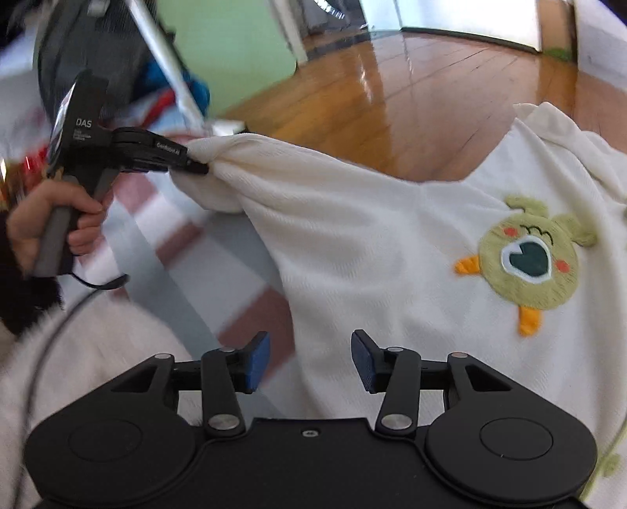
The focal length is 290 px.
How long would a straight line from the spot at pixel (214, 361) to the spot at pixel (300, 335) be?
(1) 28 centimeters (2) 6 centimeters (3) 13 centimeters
(3)
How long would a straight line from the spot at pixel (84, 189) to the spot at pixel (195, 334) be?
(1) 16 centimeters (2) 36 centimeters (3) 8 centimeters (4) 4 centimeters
(1)
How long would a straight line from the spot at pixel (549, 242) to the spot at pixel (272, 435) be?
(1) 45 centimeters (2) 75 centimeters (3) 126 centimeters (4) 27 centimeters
(4)
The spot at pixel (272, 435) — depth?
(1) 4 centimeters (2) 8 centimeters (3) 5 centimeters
(3)
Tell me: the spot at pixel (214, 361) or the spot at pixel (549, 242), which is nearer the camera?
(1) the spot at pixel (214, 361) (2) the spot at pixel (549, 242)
(1)
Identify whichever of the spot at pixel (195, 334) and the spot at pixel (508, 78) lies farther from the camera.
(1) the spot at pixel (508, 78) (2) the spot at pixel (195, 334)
(1)
